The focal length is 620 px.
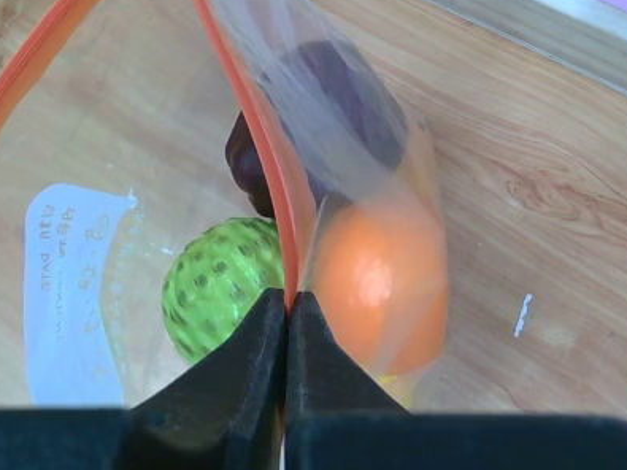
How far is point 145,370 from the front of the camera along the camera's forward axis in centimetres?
38.1

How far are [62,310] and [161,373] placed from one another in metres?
0.076

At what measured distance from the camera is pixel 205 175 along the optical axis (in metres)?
0.397

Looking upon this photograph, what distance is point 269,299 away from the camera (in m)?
0.137

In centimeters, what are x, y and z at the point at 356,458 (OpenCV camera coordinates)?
(0.2, 1.2, 3.2)

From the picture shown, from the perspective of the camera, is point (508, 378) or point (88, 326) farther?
point (88, 326)

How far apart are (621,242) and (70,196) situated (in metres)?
0.345

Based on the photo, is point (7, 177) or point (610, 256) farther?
point (7, 177)

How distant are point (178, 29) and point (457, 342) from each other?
0.274 metres

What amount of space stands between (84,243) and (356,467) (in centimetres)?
39.4

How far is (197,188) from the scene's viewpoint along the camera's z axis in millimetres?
396

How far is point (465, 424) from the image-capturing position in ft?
0.109

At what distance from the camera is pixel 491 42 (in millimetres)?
390

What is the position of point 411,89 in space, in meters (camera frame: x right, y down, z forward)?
(0.063, -0.093, 0.392)

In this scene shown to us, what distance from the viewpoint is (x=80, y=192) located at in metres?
0.404

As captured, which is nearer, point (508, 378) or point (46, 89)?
point (508, 378)

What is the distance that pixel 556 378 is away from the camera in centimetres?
35.4
